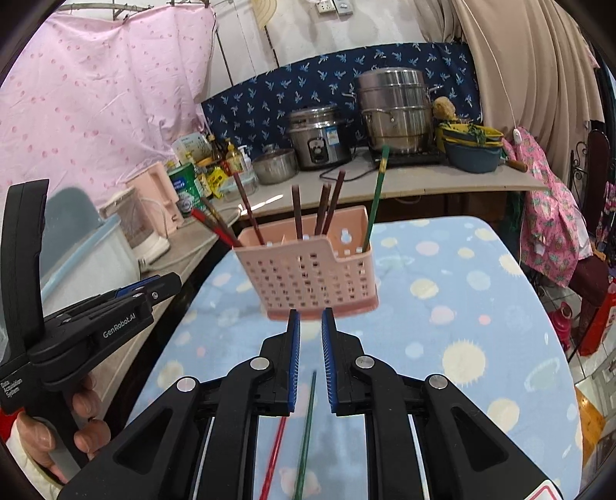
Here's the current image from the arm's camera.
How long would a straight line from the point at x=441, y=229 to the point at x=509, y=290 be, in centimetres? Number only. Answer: 22.0
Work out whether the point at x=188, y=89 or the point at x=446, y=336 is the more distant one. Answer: point at x=188, y=89
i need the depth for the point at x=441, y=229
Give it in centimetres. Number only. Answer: 47.0
